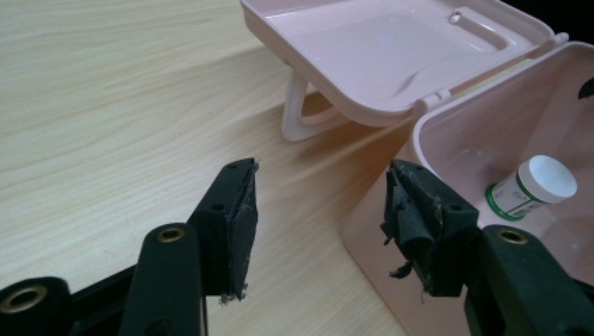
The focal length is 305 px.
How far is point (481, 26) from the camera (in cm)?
26.7
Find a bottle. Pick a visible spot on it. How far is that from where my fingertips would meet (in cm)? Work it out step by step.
Where the fingertips would meet: pixel (323, 173), depth ≈ 11.2 cm
Bottle: pixel (533, 189), depth ≈ 24.7 cm
Forward = object depth - fingertip depth = 24.7 - 11.2 = 13.5 cm
Right of the fingertips ≈ 18.3 cm
Down from the fingertips ≈ 1.6 cm
Straight-line distance = sqrt(forward^2 + right^2 + down^2) = sqrt(13.5^2 + 18.3^2 + 1.6^2) = 22.8 cm
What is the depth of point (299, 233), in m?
0.242
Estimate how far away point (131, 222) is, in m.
0.222
